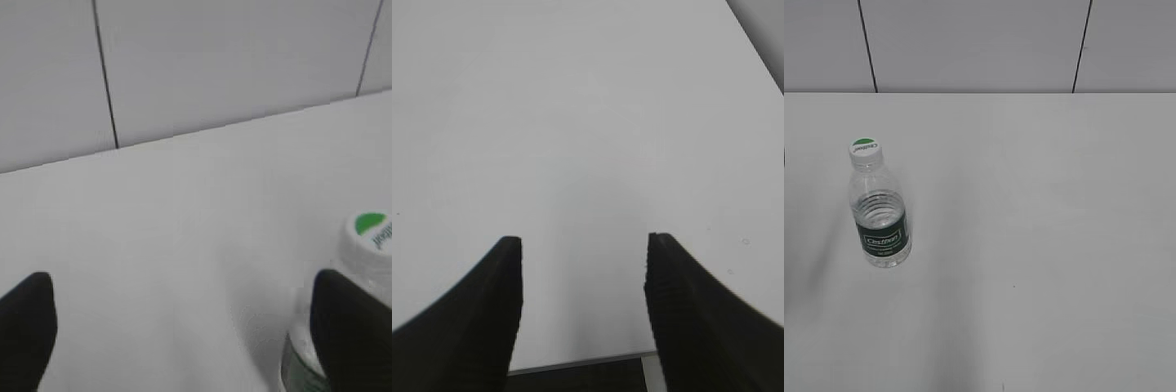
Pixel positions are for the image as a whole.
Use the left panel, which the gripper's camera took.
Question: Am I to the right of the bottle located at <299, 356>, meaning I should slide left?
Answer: nope

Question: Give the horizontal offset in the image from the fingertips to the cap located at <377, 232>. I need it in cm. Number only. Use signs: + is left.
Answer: -9.9

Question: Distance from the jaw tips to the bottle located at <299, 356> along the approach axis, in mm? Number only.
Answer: 97

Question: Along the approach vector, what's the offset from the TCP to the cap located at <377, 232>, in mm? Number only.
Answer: 82

